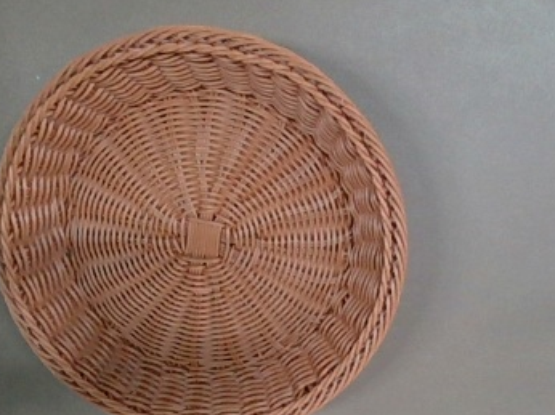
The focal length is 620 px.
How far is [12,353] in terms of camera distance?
514 millimetres

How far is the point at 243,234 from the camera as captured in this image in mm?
475

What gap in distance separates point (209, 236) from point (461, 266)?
196mm

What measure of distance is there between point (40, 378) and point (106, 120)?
0.732 feet

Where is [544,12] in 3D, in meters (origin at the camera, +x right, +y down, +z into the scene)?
(0.190, -0.138, 0.448)

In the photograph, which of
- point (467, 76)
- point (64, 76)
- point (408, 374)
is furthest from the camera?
point (408, 374)

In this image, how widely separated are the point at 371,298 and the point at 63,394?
274 millimetres

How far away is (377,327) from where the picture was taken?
433 millimetres

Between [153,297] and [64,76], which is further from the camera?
[153,297]

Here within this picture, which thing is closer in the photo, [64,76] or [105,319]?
[64,76]

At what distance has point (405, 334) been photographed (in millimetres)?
485

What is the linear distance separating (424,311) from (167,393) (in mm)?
211

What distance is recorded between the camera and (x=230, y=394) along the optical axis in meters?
0.47

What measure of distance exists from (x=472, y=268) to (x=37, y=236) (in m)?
0.33

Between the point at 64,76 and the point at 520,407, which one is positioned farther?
the point at 520,407

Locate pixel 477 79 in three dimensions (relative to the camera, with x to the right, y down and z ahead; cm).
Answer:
(14.6, -9.3, 45.8)

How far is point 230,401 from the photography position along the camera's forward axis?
1.536 feet

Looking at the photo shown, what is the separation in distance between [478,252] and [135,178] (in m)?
0.27

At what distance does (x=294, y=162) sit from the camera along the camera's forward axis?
1.530 feet

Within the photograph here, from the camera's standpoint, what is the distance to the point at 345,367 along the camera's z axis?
0.44m

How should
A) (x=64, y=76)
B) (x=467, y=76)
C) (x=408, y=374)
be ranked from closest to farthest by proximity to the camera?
(x=64, y=76), (x=467, y=76), (x=408, y=374)

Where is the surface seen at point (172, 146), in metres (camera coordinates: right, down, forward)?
(-0.077, -0.044, 0.471)

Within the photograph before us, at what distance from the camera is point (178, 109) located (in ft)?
1.53
